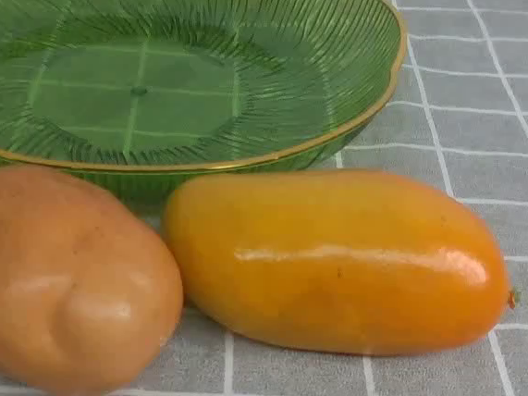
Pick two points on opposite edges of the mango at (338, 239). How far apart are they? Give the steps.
True span ≈ 6.4 cm
Endpoints: (334, 352), (341, 169)
Span in pixels = √((341 - 334)² + (352 - 169)²) = 183 px
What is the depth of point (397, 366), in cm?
29.4
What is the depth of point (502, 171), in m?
0.388
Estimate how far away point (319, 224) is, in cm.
26.9
